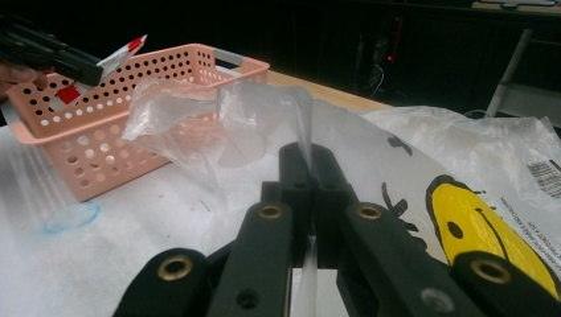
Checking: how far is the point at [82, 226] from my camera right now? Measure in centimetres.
27.8 centimetres, roughly.
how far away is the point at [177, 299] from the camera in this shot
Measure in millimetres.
It's roughly 49 millimetres from the lens.
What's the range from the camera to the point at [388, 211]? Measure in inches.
About 2.8 inches.
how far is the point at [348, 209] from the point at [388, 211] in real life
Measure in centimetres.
Around 1.0 centimetres.
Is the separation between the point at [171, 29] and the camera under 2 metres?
yep
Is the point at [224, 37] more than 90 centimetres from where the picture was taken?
yep
